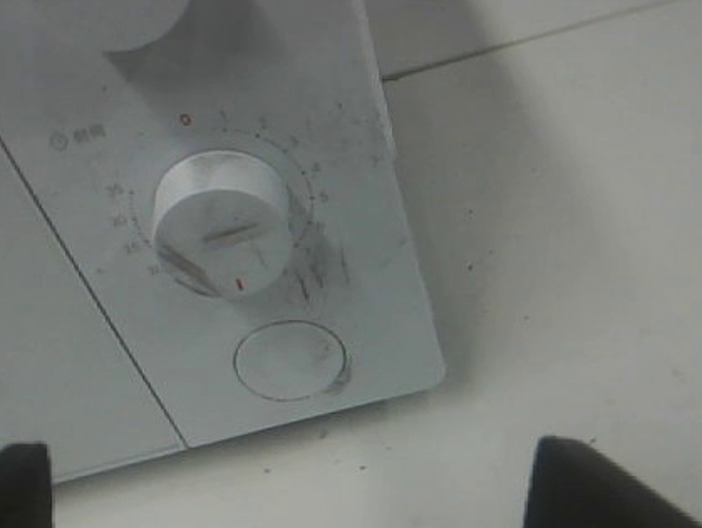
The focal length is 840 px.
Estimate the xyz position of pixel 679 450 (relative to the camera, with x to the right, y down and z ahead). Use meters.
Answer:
(0.099, 0.057, 0.263)

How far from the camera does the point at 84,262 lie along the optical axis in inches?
9.11

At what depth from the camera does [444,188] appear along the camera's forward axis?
1.290 ft

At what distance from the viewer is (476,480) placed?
0.886ft

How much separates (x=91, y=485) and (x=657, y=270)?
0.741ft

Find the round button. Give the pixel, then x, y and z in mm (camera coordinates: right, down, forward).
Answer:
[292, 362], at (-19, 31, 264)

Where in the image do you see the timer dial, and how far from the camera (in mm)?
(223, 222), 208 mm

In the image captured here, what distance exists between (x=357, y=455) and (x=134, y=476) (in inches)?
3.34

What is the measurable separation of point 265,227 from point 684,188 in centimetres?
21.4

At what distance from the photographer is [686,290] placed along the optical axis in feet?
1.023

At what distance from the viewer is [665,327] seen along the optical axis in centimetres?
30.1

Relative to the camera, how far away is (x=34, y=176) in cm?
21.3

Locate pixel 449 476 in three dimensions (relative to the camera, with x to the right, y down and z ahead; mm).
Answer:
(32, 69, 273)

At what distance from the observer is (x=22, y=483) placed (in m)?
0.102

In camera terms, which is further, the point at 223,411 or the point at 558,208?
the point at 558,208

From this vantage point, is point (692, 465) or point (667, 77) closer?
point (692, 465)

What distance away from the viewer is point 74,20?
172mm

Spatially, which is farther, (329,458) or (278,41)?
(329,458)

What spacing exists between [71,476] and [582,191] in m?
0.237
